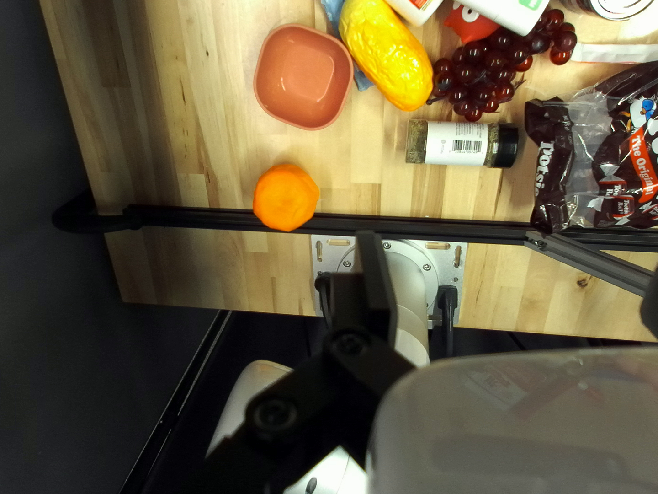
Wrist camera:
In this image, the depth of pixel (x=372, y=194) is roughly 56.5 cm.
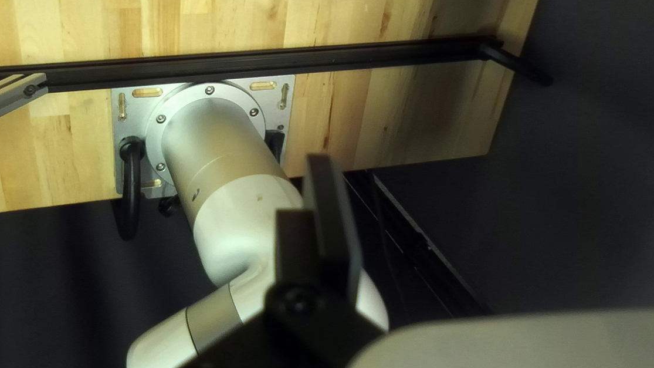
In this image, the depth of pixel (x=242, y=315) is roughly 39.3 cm.
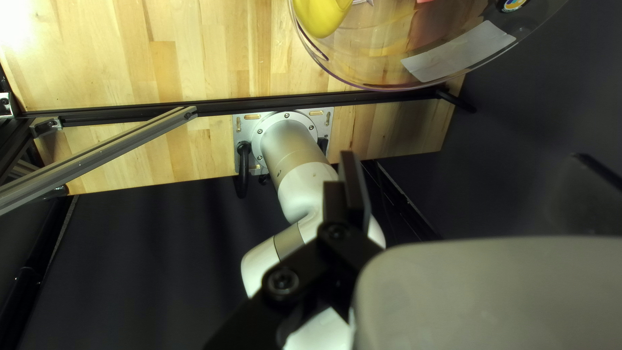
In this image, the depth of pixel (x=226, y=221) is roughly 83.5 cm.
